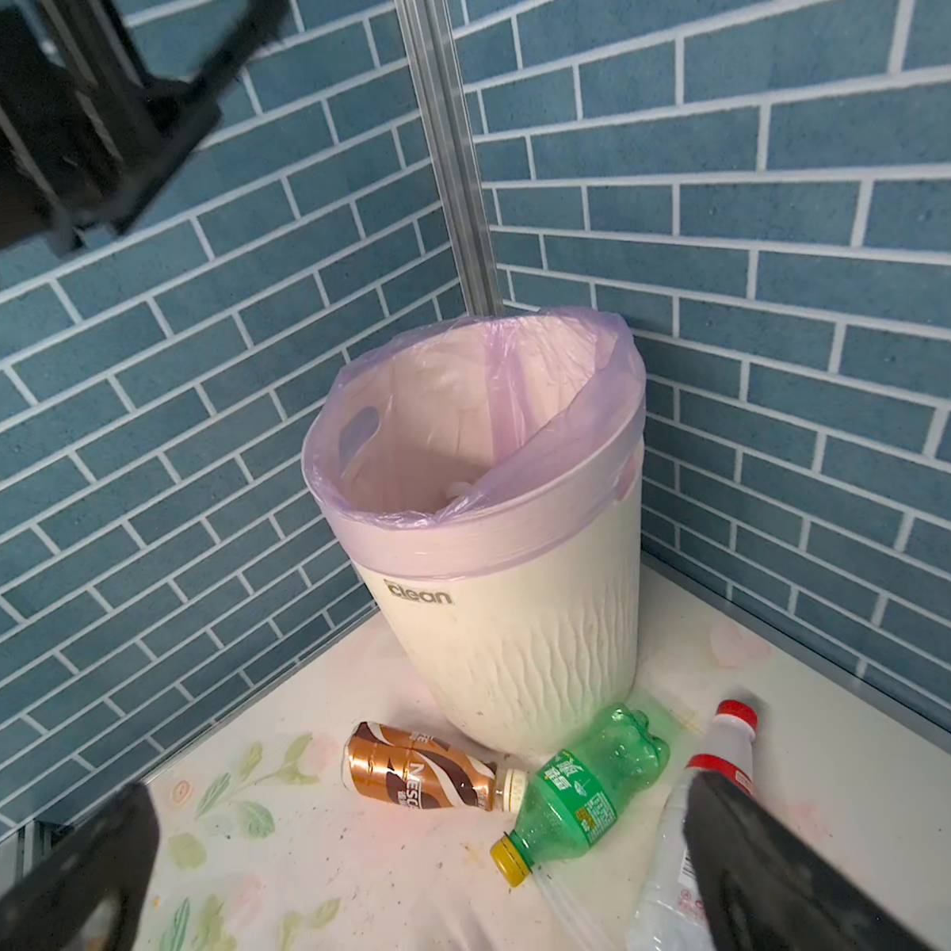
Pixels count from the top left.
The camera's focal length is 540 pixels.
quick one: does the brown Nescafe bottle at (404, 767) move right or left to get to the red cap at (731, 708)? Answer: Right.
Relative position in the image: is the green bottle at (589, 781) right or left of the brown Nescafe bottle at (404, 767)? Answer: Right.
